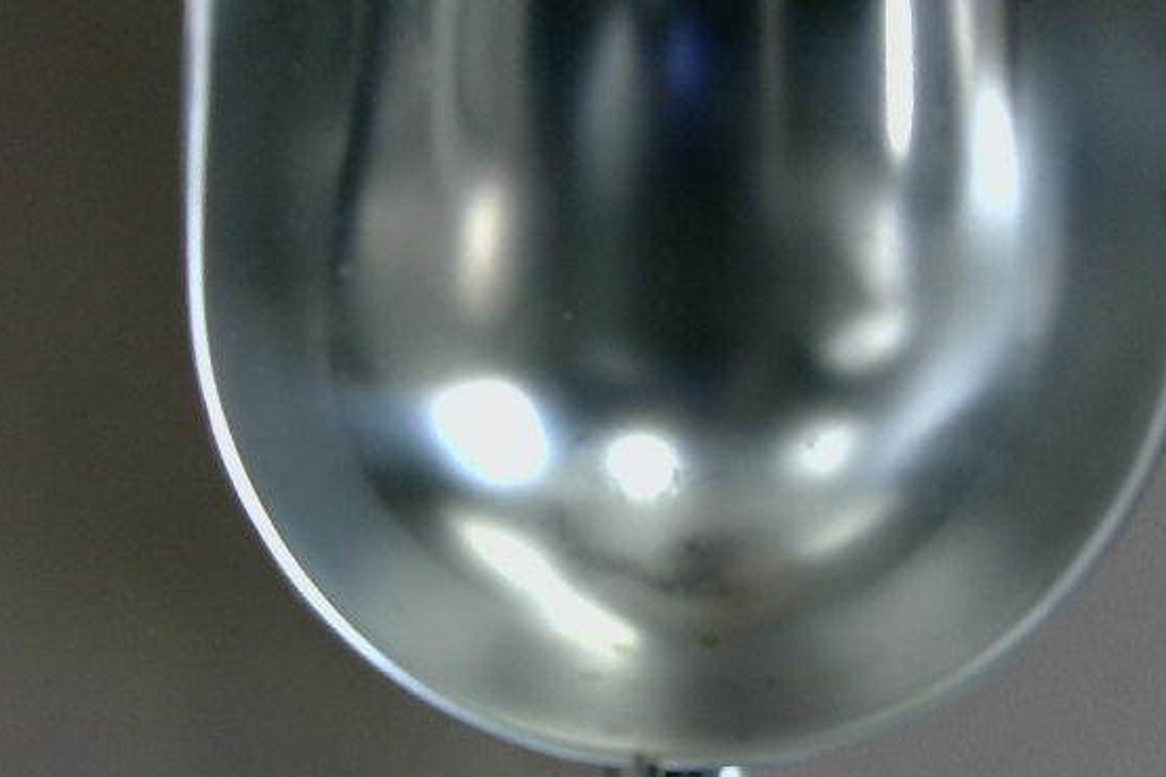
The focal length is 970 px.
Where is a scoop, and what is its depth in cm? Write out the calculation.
Position in the image: (693, 323)
Endpoints: (224, 454), (1154, 454)
Apparent size = 1154 - 224 = 930 px
Physical size ≈ 11.9 cm
Distance from the camera = focal length · physical size / apparent size = 970 · 11.9 / 930 = 12.4 cm
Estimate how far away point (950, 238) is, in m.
0.127
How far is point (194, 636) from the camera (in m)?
0.159
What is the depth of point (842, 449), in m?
0.128
